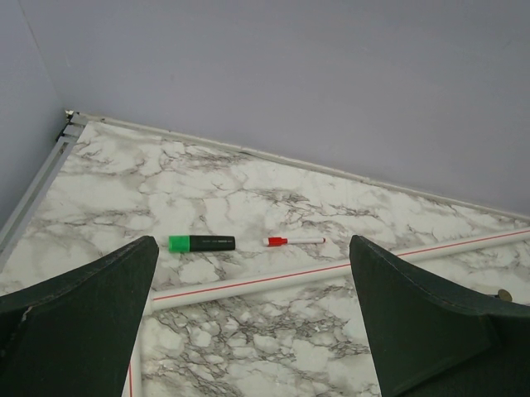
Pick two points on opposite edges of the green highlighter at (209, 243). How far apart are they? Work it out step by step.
Real size ≈ 10.1 cm
Opposite edges: (169, 243), (234, 243)
Size in pixels = 234 − 169 = 65 px
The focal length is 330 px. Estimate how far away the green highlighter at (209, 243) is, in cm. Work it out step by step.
Distance = focal length × real size / size in pixels = 330 × 10.1 / 65 = 51.3 cm
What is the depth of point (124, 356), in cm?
11.7
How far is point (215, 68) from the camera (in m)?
0.51
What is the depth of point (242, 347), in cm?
45.6
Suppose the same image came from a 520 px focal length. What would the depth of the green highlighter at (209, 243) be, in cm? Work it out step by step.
Distance = focal length × real size / size in pixels = 520 × 10.1 / 65 = 80.8 cm
